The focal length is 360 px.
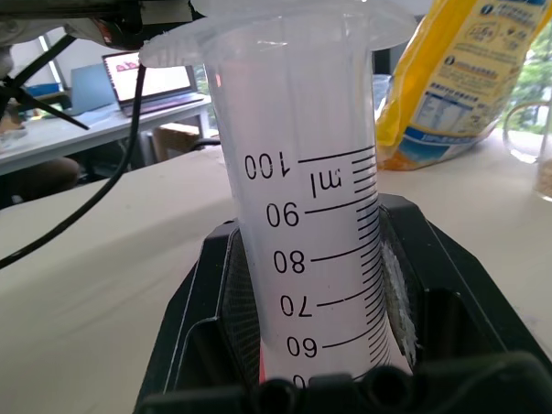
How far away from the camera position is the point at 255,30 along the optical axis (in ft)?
0.224

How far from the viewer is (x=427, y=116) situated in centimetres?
39.4

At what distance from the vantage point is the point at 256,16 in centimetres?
6.7

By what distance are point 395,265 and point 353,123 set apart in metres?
0.031

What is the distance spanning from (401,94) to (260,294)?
36.7 cm

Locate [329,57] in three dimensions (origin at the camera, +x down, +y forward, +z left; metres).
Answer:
(-0.029, 0.069, -0.010)

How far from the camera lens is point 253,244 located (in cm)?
8.1

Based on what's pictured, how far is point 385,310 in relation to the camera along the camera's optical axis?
0.091 m

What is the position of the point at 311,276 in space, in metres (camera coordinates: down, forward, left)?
(0.015, 0.078, -0.008)

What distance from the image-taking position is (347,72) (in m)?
0.071

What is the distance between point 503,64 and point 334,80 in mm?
366

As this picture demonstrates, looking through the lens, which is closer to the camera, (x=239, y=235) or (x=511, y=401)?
(x=511, y=401)

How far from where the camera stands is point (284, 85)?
0.228ft

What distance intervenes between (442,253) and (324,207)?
0.078ft

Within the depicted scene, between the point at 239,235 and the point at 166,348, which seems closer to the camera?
the point at 166,348

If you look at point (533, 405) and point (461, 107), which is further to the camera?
point (461, 107)

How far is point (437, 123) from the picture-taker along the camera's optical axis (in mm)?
396

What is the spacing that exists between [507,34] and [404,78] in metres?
0.098

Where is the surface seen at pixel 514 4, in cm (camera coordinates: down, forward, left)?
(-18.0, 31.4, -21.2)

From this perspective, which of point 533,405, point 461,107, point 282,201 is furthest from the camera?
point 461,107

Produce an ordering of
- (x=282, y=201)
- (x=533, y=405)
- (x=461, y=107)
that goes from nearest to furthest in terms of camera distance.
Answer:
(x=533, y=405), (x=282, y=201), (x=461, y=107)

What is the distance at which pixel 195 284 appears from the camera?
7.0 centimetres
